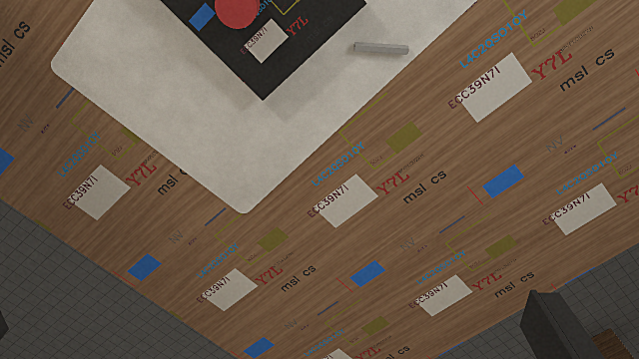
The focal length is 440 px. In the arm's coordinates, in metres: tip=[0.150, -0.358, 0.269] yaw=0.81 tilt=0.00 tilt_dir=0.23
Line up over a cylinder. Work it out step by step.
Cylinder: pixel (237, 12)
Spot straight below the gripper: (301, 25)
Offset right in the picture ~ -0.048 m
Offset up in the picture ~ 0.013 m
Picture right, in the arm's axes = (cos(yaw), sin(yaw)) = (cos(0.81), sin(0.81)) = (0.689, 0.724)
Picture up, in the arm's axes = (-sin(yaw), cos(yaw)) = (-0.724, 0.689)
Move = offset right * picture right + offset up * picture up = -0.048 * (0.689, 0.724) + 0.013 * (-0.724, 0.689) = (-0.042, -0.026) m
Goal = tip + move = (0.150, -0.358) + (-0.042, -0.026) = (0.108, -0.384) m
Distance to move = sqrt((-0.042)**2 + (-0.026)**2) = 0.049 m
Already lined up (within 0.02 m)? 0.049 >= 0.02, so no
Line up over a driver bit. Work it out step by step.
Driver bit: pixel (380, 48)
Spot straight below the gripper: (301, 25)
Offset right in the picture ~ 0.070 m
Offset up in the picture ~ -0.021 m
Picture right, in the arm's axes = (cos(yaw), sin(yaw)) = (cos(0.81), sin(0.81)) = (0.689, 0.724)
Picture up, in the arm's axes = (-sin(yaw), cos(yaw)) = (-0.724, 0.689)
Move = offset right * picture right + offset up * picture up = 0.070 * (0.689, 0.724) + (-0.021) * (-0.724, 0.689) = (0.063, 0.036) m
Goal = tip + move = (0.150, -0.358) + (0.063, 0.036) = (0.213, -0.322) m
Distance to move = sqrt(0.063**2 + 0.036**2) = 0.073 m
Already lined up (within 0.02 m)? 0.073 >= 0.02, so no
